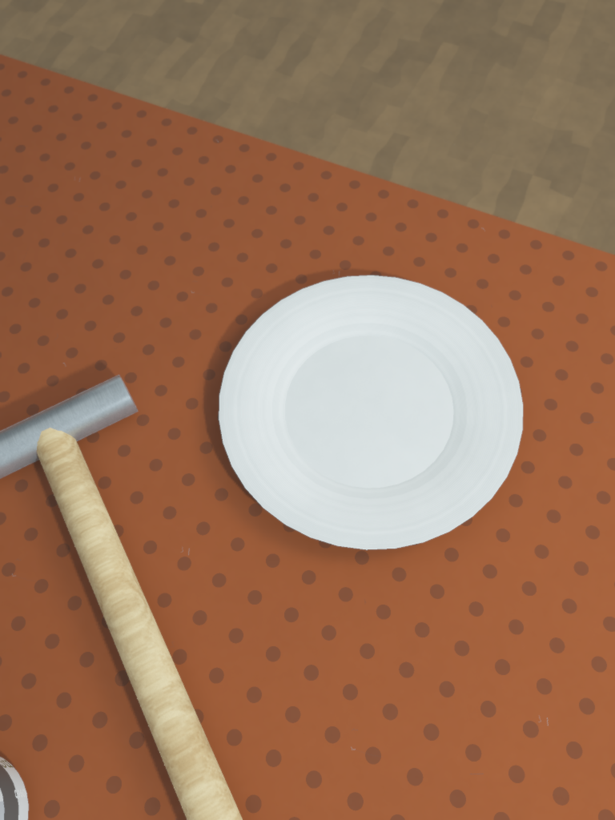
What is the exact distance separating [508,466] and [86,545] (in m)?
0.255

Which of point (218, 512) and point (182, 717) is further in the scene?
point (218, 512)

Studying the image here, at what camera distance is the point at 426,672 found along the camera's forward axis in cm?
40.6

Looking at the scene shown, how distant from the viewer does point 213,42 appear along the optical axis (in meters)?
1.799

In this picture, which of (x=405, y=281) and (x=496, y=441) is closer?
(x=496, y=441)

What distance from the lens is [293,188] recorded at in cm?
55.9

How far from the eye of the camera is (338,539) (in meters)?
0.425

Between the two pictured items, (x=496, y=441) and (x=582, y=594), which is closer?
(x=582, y=594)

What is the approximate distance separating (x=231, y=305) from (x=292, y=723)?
27.7cm

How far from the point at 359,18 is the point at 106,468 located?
1713 mm

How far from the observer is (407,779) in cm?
38.4

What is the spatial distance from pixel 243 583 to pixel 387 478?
10.9 cm

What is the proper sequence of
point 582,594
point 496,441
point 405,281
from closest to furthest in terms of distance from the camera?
point 582,594 < point 496,441 < point 405,281

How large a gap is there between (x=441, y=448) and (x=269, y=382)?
12.0cm

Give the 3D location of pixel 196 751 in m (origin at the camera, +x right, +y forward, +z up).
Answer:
(-0.057, 0.372, -0.176)

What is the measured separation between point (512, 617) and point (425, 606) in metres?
0.050

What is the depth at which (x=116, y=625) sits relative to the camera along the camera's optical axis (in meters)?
0.400

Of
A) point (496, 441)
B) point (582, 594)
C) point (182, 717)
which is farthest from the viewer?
point (496, 441)

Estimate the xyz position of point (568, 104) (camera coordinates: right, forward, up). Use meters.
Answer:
(0.600, 1.664, 0.703)

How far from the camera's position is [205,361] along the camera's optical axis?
49.7cm

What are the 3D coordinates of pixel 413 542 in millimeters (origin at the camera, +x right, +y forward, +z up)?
(62, 422, -77)

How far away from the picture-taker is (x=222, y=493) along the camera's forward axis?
1.495 ft

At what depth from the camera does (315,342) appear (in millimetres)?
493
